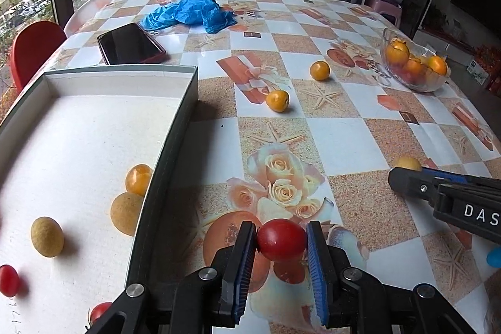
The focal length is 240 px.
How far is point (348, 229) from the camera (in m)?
0.162
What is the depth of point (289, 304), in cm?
12.5
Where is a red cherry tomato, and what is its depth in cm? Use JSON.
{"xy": [281, 240], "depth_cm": 10.7}
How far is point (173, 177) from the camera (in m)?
0.161
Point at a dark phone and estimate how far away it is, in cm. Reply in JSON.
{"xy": [129, 43], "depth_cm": 25.3}
